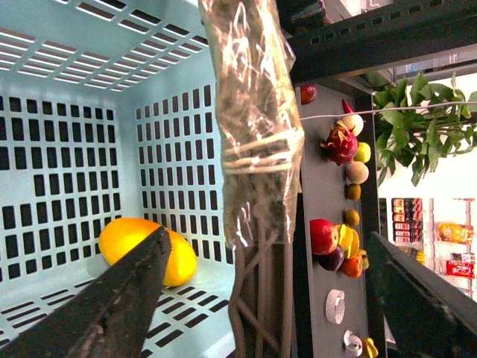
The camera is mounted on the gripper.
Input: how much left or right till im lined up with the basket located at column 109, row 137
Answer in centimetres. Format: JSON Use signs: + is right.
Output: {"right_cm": -16.8}
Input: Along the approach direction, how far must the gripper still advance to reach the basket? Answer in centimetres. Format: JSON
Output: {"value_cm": 25.2}
